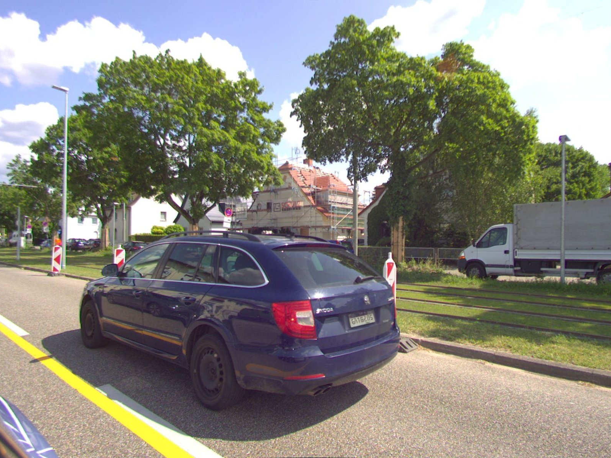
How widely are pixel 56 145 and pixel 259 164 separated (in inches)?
841

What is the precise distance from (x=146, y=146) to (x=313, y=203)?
17.8 m

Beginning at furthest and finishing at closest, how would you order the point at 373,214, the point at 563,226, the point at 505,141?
the point at 373,214 > the point at 505,141 > the point at 563,226

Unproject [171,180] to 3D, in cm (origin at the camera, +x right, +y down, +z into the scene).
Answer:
(-930, -330, 2680)

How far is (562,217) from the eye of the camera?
1238 centimetres

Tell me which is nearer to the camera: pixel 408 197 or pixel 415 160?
pixel 408 197

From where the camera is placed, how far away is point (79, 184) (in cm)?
4004

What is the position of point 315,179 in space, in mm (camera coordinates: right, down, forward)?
(1024, -4742, 37724)

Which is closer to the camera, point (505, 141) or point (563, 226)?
point (563, 226)

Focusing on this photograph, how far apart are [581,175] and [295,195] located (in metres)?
28.7

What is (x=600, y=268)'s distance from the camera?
11.6m

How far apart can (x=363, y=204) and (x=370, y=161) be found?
19.9 m

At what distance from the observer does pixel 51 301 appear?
916 cm

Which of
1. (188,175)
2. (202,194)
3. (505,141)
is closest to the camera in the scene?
(505,141)

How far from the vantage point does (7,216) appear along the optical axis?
218 feet

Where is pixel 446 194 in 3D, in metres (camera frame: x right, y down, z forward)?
(8.89, -2.09, 23.71)

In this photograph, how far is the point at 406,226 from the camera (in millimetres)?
16696

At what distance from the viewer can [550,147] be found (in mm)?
37816

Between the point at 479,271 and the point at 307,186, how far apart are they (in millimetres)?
28485

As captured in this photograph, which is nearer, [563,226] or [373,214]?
[563,226]

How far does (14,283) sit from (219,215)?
39.4 metres

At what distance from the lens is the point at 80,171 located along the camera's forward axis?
40.4 metres

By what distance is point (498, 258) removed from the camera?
13.7 m
